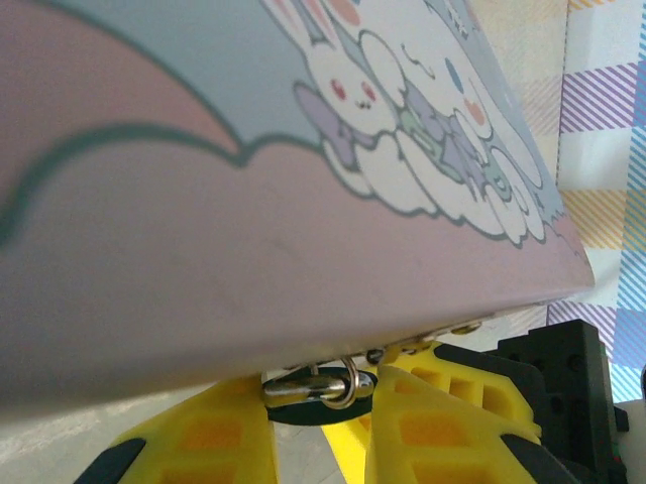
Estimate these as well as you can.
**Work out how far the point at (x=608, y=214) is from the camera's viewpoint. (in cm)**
About 58.4 cm.

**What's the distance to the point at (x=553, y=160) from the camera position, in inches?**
Roughly 21.3 in from the viewpoint.

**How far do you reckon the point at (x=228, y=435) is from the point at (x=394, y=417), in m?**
0.028 m or so.

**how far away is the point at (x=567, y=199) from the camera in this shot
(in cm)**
Close to 61.7 cm.

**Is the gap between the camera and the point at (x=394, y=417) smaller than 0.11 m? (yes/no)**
Yes

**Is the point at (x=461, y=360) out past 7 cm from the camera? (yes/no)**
Yes

